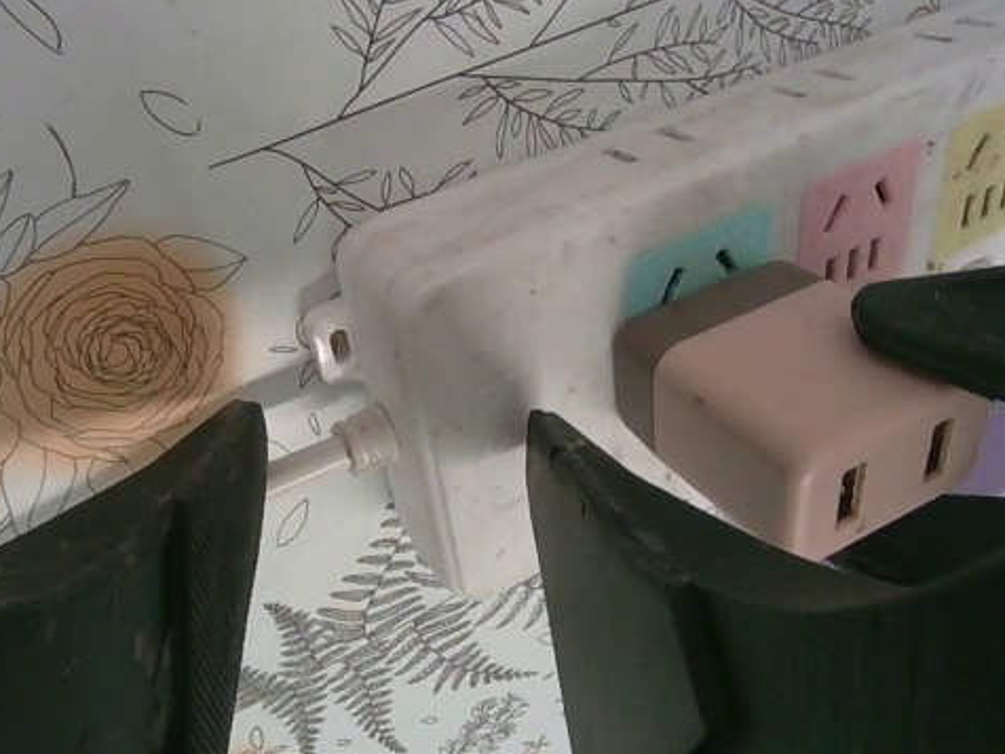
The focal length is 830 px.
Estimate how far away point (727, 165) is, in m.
0.15
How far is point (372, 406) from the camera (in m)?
0.16
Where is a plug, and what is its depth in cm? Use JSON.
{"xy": [794, 402], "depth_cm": 12.5}
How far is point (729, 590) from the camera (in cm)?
6.7
